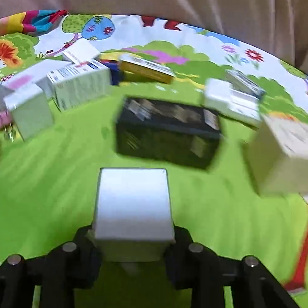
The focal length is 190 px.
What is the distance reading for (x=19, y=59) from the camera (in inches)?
12.59

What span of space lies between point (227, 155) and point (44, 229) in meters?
0.171

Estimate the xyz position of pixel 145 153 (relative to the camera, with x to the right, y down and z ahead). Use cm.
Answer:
(-0.7, 0.0, 15.4)

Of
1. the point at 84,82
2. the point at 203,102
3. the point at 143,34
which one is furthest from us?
the point at 143,34

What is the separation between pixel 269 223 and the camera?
12.9 centimetres

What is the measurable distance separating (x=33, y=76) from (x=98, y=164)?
0.161 m

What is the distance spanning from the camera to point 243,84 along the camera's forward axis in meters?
0.249

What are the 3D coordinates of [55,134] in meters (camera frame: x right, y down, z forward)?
(-0.099, -0.020, 0.172)

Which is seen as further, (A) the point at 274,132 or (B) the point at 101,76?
(B) the point at 101,76

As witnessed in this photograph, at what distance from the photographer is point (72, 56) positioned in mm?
221

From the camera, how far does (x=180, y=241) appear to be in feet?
0.285

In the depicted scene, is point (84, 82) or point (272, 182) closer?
point (272, 182)

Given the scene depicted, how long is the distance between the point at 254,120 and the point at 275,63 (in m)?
0.259

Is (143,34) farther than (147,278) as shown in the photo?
Yes

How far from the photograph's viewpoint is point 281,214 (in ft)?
0.442

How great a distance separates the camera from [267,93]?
11.14 inches

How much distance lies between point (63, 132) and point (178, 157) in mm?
116

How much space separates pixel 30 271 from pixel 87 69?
0.204 metres

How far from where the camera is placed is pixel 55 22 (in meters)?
0.405

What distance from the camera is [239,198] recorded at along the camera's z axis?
0.144 metres

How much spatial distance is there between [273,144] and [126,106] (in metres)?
0.121

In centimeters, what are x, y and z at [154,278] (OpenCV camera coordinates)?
(0.2, 7.6, 9.8)

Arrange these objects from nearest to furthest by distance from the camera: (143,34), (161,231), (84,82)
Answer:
(161,231)
(84,82)
(143,34)
